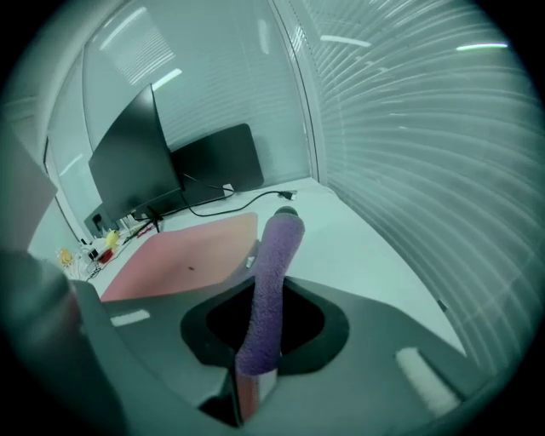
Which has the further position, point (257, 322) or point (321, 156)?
point (321, 156)

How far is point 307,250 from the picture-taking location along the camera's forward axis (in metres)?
0.21

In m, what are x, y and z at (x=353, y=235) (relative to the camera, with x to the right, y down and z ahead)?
(0.148, 0.036, 0.208)

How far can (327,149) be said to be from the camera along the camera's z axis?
1.406 feet

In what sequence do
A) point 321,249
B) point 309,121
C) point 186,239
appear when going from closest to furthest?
point 321,249 → point 186,239 → point 309,121

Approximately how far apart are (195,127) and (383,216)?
702 millimetres

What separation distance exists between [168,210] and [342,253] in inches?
30.30

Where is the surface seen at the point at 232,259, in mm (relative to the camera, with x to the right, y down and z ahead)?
(-73, 82, 229)

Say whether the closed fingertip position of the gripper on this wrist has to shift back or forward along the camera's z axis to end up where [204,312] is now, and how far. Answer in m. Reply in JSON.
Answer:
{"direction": "back", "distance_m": 0.056}

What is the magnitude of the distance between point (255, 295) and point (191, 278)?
18.9 centimetres

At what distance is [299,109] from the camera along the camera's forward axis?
0.40 m

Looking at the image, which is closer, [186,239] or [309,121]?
[186,239]

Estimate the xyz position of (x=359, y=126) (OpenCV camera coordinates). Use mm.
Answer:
(207, -208, 232)

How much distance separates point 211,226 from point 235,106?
1.455 feet

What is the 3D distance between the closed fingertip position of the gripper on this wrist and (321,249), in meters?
0.13

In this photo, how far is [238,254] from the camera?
0.776 ft

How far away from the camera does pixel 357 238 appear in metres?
0.20

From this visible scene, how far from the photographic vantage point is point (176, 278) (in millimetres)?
208

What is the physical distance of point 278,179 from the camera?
548 mm

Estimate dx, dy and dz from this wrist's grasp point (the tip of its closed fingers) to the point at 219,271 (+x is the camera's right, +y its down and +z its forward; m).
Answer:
(-0.085, 0.045, 0.103)

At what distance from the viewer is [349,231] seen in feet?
0.72

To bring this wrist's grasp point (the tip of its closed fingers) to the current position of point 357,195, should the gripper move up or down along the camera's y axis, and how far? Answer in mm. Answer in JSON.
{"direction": "up", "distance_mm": 111}

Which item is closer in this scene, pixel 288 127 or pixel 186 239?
pixel 186 239

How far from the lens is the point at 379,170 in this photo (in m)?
0.22

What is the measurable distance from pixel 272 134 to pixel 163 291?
57.0 cm

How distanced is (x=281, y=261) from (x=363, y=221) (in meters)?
0.22

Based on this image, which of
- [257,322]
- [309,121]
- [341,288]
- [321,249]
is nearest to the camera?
[257,322]
